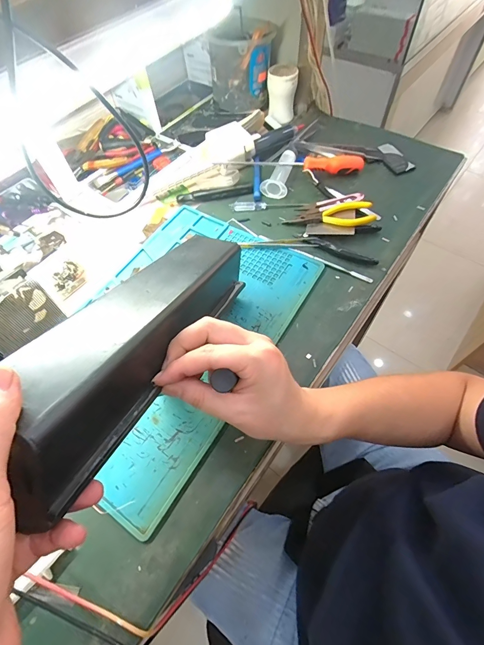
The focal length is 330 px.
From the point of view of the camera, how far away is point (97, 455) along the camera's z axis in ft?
0.652

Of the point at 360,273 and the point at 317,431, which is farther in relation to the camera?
the point at 360,273

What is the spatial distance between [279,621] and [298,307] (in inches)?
17.12

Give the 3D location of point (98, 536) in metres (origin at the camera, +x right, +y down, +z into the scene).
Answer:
(-0.132, 0.198, 0.302)

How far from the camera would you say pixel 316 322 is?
0.411 m

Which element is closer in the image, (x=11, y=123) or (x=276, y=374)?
(x=276, y=374)

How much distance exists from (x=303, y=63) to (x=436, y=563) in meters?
0.712

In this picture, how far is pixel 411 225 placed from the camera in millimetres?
482

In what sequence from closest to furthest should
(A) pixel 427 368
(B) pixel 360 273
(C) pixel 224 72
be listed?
(B) pixel 360 273 → (C) pixel 224 72 → (A) pixel 427 368

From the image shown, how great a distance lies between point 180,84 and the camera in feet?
2.448

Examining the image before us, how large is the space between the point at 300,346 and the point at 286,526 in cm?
37.3

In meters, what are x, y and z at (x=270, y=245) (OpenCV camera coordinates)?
(0.041, -0.112, 0.475)

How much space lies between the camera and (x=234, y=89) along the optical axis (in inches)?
24.30

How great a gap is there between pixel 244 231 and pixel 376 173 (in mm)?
258

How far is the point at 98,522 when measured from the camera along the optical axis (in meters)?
0.305

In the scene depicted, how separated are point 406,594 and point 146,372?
0.252 meters

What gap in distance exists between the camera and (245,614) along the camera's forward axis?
0.461 meters

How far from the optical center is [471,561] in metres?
0.224

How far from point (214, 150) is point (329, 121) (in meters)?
0.244

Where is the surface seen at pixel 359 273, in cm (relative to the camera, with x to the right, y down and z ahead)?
(15.6, -6.5, 43.8)

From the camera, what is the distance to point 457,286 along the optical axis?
5.157 ft

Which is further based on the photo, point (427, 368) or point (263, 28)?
point (427, 368)

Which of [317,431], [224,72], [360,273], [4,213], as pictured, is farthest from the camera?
[224,72]
